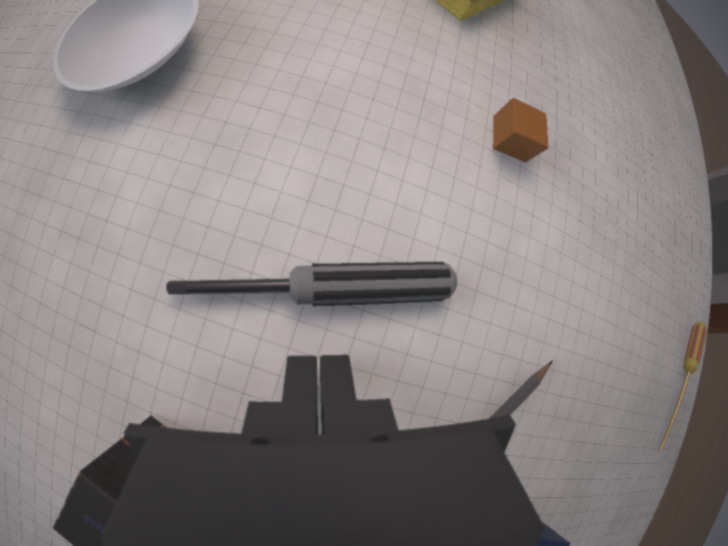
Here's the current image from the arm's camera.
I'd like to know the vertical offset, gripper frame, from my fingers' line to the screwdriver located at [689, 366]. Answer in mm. 51 millimeters down
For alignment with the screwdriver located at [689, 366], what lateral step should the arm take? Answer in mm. 329 millimeters to the right
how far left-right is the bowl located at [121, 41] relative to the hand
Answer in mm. 126 millimeters to the left
